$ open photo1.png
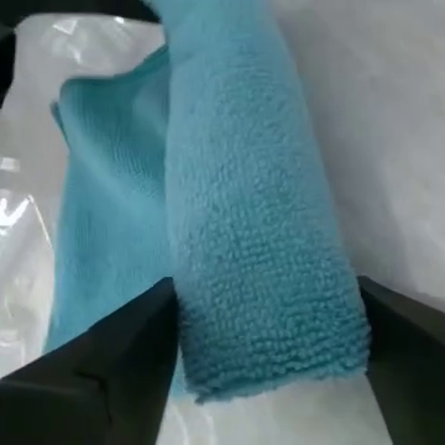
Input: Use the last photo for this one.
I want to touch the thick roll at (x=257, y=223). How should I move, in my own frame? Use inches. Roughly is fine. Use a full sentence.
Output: For the tool tip to get to the thick roll at (x=257, y=223), move it 0in to the left, 1in up and 0in back.
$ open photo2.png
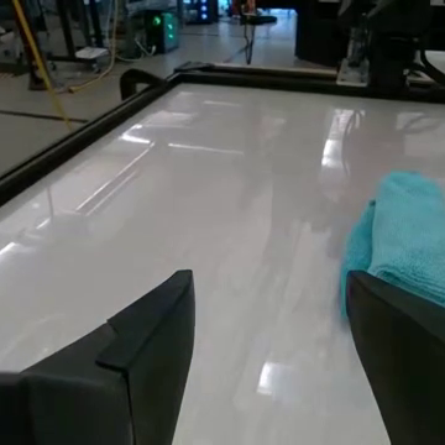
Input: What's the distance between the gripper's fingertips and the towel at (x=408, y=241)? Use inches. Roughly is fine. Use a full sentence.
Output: From the end effector fingertips to the towel at (x=408, y=241) it is 7in.
